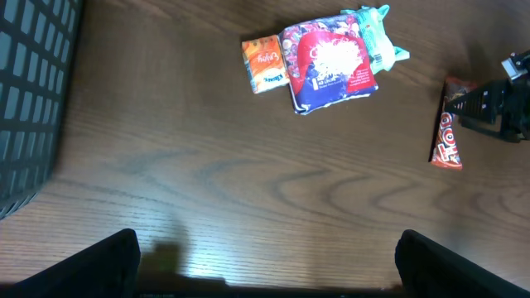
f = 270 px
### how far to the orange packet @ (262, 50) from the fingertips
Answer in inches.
~13.3 inches.

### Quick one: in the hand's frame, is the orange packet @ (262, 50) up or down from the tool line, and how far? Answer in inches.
Up by 1.2 inches.

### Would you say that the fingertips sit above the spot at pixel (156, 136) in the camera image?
No.

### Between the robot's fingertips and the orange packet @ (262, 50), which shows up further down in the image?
The robot's fingertips.

